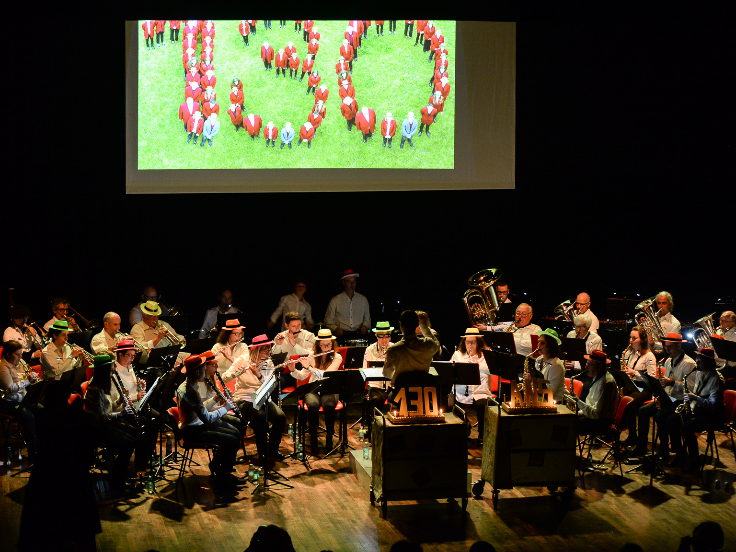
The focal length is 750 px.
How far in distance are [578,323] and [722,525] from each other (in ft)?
10.5

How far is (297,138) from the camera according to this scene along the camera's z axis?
9.51 meters

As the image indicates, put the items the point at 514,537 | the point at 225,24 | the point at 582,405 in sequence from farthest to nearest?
1. the point at 225,24
2. the point at 582,405
3. the point at 514,537

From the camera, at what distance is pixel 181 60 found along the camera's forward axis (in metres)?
9.16

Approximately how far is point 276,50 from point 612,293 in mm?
6359

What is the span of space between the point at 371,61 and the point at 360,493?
543cm

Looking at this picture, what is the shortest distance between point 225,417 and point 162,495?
84cm

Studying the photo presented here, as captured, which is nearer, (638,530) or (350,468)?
(638,530)

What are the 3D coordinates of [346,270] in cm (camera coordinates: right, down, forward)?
(-33, -9, 1117)

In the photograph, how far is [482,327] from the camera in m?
9.39

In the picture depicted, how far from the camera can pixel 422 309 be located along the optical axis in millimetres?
11460

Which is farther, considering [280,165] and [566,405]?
[280,165]

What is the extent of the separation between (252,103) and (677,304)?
722 centimetres

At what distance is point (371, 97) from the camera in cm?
944

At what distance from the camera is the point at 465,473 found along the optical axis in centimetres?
593

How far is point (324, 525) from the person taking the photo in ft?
19.0

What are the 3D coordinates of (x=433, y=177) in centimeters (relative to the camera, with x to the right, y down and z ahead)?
(86, -130, 986)

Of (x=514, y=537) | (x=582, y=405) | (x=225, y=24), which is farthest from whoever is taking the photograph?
(x=225, y=24)

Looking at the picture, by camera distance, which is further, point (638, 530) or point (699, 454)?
point (699, 454)

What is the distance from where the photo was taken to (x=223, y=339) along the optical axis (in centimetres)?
759

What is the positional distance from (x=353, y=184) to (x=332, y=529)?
5106 millimetres

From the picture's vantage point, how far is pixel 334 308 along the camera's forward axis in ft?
34.2

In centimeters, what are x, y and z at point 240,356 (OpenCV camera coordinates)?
(-128, 81, 747)
